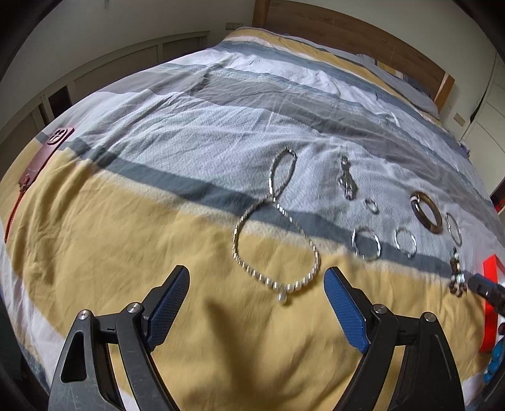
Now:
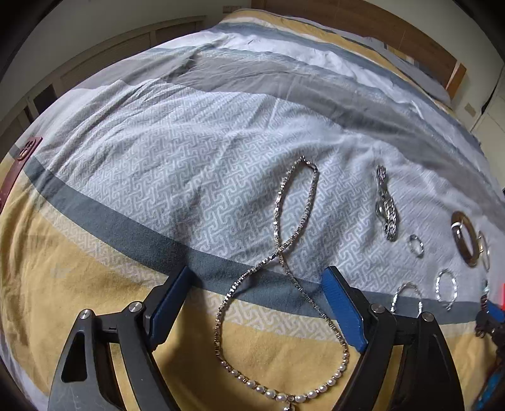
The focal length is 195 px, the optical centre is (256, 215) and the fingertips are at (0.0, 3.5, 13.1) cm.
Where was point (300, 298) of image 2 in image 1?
[288, 221]
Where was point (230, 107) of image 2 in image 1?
[239, 117]
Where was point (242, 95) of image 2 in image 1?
[247, 109]
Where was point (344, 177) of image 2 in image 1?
[314, 159]
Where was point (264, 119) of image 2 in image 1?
[262, 126]
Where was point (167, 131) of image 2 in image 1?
[199, 128]
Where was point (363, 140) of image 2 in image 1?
[334, 141]
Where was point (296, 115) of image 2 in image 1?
[284, 124]
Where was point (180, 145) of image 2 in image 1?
[209, 138]
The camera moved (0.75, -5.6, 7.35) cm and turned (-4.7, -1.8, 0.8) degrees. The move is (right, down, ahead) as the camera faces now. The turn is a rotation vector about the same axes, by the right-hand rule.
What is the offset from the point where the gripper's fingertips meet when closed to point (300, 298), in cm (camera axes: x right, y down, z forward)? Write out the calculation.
In image 1: (288, 221)
Lens distortion: small
Corrected for the turn = (288, 221) rotated by (4.7, 1.8, -0.8) degrees = (294, 204)
Disparity in y = 204 - 298 = -94 px
Pixels from centre = 204 - 215 = -11 px
Depth = (focal length · move down - pixels from centre · move ahead) / disparity = (195 · (-5.6) - (-11) · 7.35) / (-94) = (-1092 - (-80.85)) / (-94) = -1011.15 / (-94) = 10.8 cm
Right of the camera ≈ 2.6 cm
Down from the camera ≈ 4.9 cm
Offset = (right, down, depth) - fingertips = (2.6, 4.9, 10.8) - (0.0, 3.5, 13.1) = (2.6, 1.4, -2.3) cm
Between the fingers? maybe
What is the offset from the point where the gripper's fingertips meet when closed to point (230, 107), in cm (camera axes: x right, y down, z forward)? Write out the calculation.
In image 1: (239, 117)
Lens distortion: noticeable, but triangulation still works here
Corrected for the turn = (239, 117) rotated by (4.7, 1.8, -0.8) degrees = (243, 97)
Disparity in x = 243 - 230 = 13 px
Pixels from centre = 243 - 256 = -13 px
Depth = (focal length · move right - pixels from centre · move ahead) / disparity = (195 · 0.75 - (-13) · 7.35) / 13 = (146.25 - (-95.55)) / 13 = 241.8 / 13 = 18.6 cm
Right of the camera ≈ -2.8 cm
Down from the camera ≈ -11.7 cm
Offset = (right, down, depth) - fingertips = (-2.8, -11.7, 18.6) - (0.0, 3.5, 13.1) = (-2.8, -15.2, 5.5) cm
Between the fingers? no
